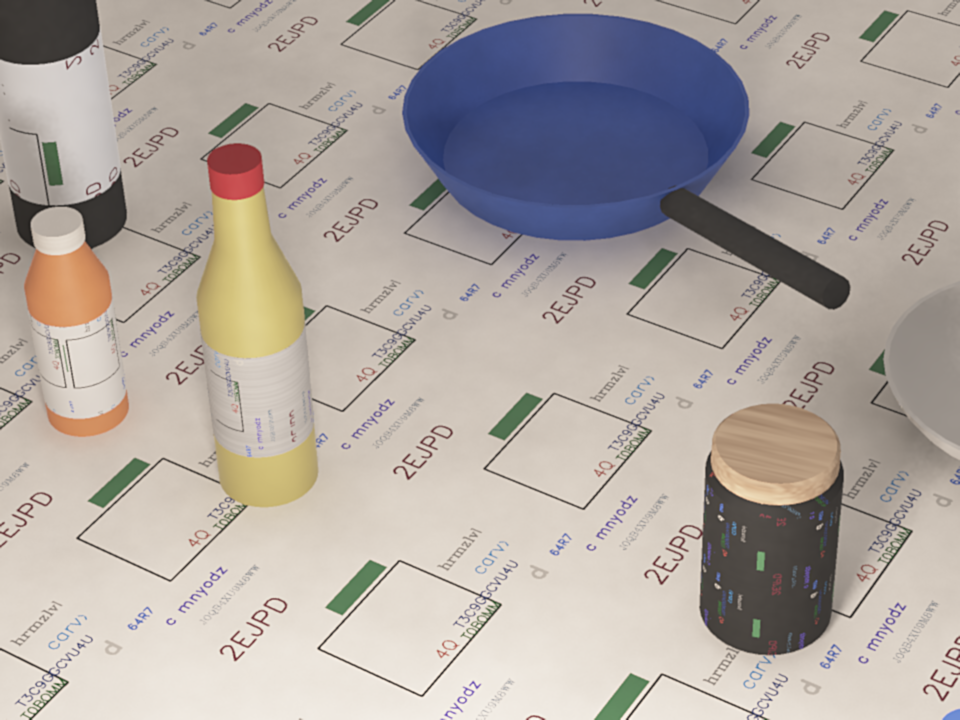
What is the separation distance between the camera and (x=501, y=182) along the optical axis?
170.6 centimetres

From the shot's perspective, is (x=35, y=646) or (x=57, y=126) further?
(x=57, y=126)

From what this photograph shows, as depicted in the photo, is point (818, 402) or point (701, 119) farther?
point (701, 119)

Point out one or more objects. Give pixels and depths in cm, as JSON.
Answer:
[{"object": "jar", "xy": [770, 529], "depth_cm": 129.3}, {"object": "pan", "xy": [594, 136], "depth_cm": 174.6}]

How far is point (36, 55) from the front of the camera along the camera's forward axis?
1563mm

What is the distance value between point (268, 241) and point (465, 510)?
0.209 metres

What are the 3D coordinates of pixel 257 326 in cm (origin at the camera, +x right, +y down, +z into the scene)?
(-12.4, -1.9, 137.7)

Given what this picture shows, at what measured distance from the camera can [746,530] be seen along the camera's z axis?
4.261 feet

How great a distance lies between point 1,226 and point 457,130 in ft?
1.073

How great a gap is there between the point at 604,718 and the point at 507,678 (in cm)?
6.0

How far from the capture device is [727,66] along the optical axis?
5.698ft

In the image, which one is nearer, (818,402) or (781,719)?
(781,719)

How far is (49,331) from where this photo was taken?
1.467 meters

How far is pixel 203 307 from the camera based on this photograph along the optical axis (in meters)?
1.386

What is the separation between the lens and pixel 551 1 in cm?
189.5

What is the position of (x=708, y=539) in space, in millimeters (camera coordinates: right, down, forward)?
(123, 97, 1331)

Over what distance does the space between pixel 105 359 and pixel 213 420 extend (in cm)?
9.2

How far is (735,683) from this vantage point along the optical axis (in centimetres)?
134.6
